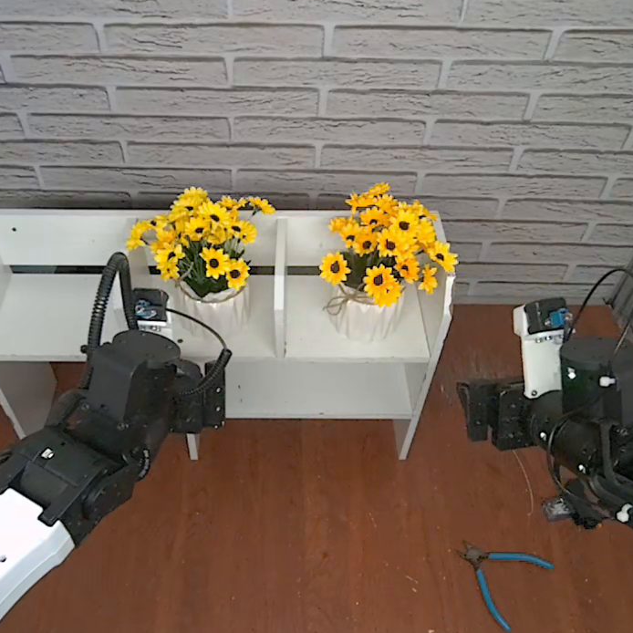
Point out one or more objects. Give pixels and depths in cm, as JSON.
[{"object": "blue handled pliers", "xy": [478, 559], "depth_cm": 91.7}]
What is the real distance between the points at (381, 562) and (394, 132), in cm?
64.3
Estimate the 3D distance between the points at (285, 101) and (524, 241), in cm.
50.2
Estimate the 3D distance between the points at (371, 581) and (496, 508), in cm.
22.1
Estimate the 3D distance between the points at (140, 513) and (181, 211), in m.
0.46
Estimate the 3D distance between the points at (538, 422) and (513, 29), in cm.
58.6
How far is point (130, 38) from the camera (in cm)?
91.2
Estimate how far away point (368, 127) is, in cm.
101.5
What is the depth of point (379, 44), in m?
0.91
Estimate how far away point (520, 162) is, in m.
1.06
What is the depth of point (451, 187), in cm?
109.6
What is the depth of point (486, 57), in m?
0.93
